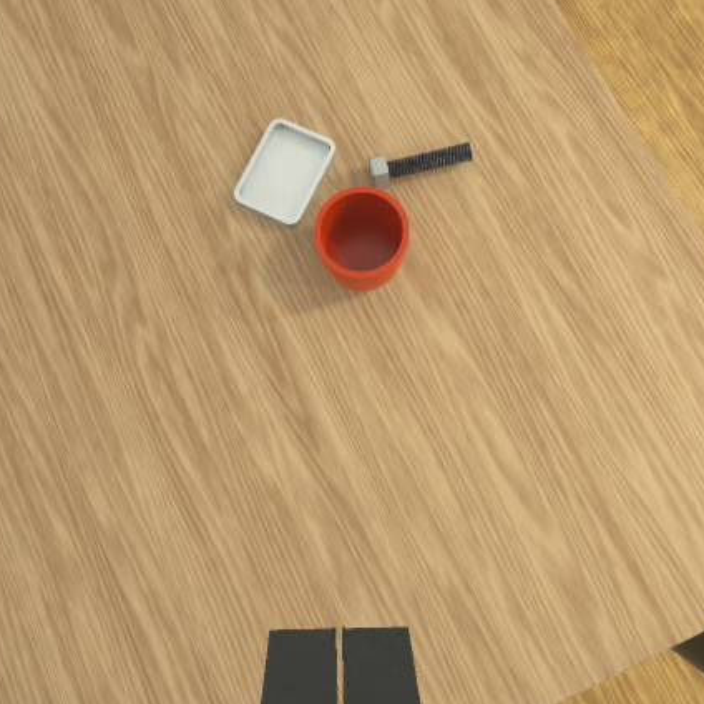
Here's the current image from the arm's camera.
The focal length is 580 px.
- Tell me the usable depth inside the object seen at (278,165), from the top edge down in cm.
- 0.9 cm
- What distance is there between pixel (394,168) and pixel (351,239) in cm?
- 6.7 cm
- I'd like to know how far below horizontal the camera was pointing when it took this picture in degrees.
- 82°
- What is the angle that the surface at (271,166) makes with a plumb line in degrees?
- 90°
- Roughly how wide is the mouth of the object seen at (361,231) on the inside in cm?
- 6.1 cm
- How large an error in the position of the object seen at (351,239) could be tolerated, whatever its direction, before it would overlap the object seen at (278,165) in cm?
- 2.5 cm
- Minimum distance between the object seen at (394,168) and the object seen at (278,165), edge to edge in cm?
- 2.9 cm
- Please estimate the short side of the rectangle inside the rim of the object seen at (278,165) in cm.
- 5.4 cm
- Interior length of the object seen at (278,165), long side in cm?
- 7.4 cm
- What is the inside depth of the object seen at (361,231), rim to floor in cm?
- 5.2 cm
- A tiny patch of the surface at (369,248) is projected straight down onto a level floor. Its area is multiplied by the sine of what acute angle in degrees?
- 90°
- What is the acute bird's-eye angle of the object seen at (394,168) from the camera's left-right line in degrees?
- 12°
